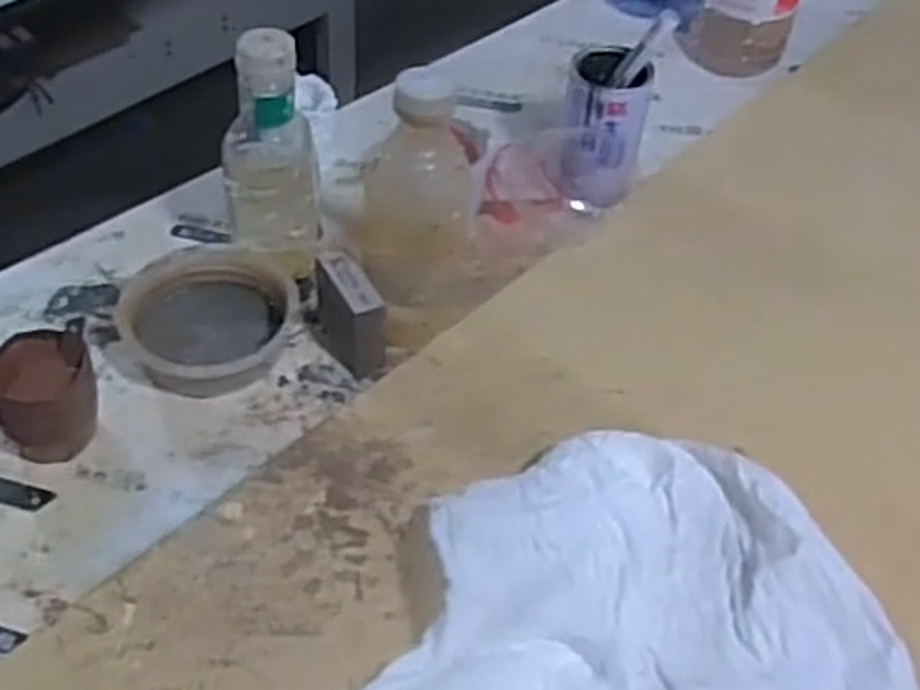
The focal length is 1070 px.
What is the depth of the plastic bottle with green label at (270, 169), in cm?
78.4
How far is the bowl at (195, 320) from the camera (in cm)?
78.6
